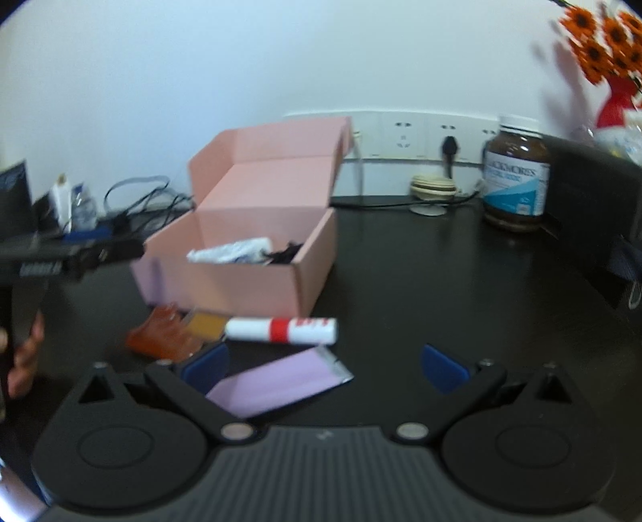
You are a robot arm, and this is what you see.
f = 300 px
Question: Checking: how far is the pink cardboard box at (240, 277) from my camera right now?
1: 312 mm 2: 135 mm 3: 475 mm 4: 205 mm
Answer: 4

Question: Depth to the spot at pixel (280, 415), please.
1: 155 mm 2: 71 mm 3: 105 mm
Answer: 1

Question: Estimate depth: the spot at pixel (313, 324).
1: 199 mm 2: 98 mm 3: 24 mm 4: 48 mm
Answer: 1

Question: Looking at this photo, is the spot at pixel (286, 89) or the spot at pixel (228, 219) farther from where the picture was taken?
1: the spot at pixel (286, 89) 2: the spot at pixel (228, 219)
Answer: 1

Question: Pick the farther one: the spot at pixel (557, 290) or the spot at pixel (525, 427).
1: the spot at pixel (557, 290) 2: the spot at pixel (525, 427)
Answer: 1

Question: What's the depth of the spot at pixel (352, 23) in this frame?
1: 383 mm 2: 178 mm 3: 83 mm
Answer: 1

